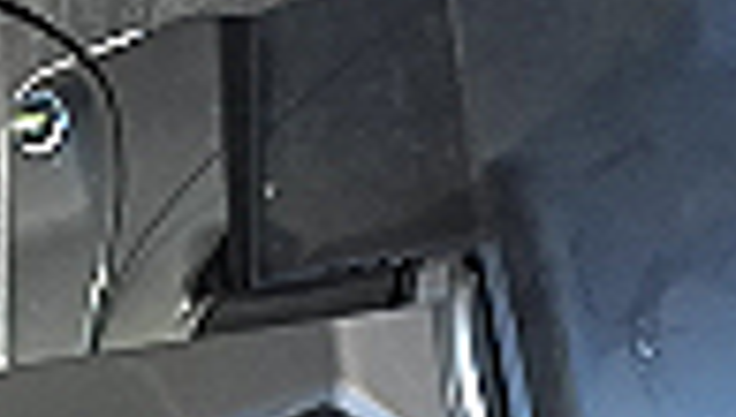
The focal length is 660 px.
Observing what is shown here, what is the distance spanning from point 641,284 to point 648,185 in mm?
58

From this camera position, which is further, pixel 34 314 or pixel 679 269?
pixel 34 314

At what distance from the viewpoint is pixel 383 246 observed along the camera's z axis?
46.5 centimetres

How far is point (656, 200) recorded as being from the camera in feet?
1.243

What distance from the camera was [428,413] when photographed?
0.961 feet

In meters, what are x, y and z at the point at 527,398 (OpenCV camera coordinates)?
(0.087, 0.104, 0.355)

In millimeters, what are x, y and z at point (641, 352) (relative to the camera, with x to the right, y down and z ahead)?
(154, 81, 365)

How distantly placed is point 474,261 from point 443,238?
0.263 ft

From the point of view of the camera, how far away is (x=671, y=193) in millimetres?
376

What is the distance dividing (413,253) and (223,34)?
24.0cm

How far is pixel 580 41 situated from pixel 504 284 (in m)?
0.166

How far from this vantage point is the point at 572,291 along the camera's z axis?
386mm

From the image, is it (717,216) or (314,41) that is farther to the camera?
(314,41)

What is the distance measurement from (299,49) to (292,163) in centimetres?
10.1

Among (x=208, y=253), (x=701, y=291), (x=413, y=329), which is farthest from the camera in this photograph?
(x=208, y=253)

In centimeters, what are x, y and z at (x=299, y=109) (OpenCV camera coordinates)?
(-5.3, -7.8, 53.0)

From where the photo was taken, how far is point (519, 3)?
43.8 cm

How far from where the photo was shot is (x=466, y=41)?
1.470 feet

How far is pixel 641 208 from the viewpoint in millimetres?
381

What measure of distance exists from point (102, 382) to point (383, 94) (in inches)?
14.93

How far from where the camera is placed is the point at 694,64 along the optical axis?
15.17 inches

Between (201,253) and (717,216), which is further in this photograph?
(201,253)

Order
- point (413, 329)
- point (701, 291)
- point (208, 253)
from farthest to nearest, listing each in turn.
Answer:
point (208, 253)
point (701, 291)
point (413, 329)
